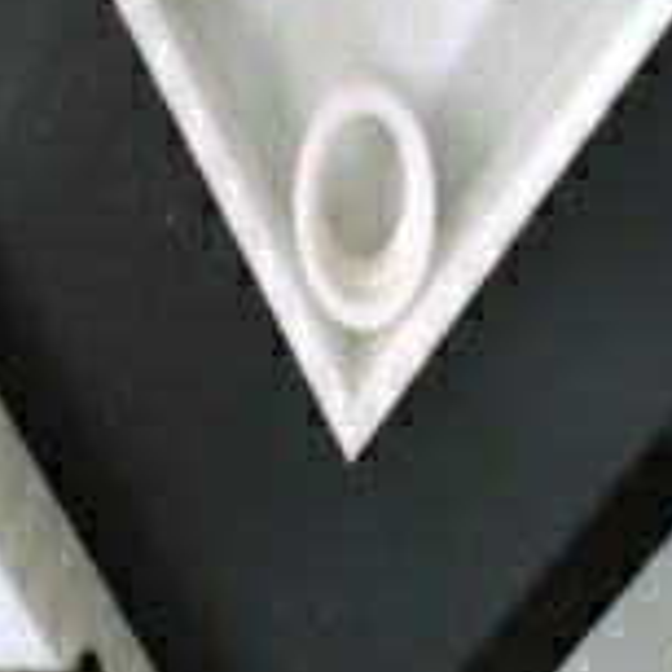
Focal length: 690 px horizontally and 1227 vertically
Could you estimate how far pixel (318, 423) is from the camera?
7.7 in or so.

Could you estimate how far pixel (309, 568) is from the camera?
8.0 in or so.

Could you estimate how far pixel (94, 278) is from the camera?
7.4 in or so.

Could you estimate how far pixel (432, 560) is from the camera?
8.0 in or so.

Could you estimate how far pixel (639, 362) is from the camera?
7.7 in or so.

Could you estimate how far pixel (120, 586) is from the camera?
8.0 in or so.

